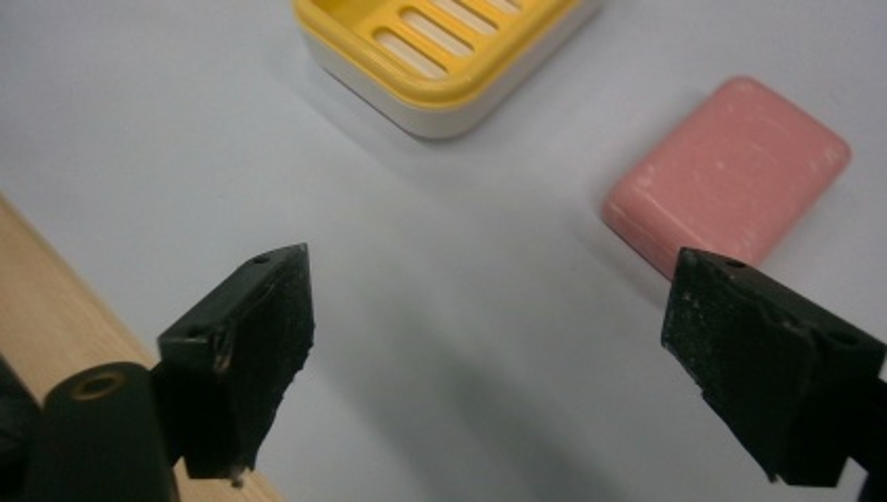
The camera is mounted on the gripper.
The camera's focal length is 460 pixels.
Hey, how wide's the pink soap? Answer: about 5.0 cm
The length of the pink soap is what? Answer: about 7.7 cm
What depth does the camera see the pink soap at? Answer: about 15.5 cm
